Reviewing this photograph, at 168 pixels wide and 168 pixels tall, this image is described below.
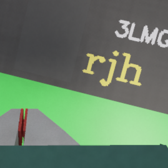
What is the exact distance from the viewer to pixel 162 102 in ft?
0.71

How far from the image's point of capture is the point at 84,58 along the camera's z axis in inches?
8.22

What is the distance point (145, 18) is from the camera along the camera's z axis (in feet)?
0.67

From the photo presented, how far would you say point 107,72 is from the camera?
0.692ft

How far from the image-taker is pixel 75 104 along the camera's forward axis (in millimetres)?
216
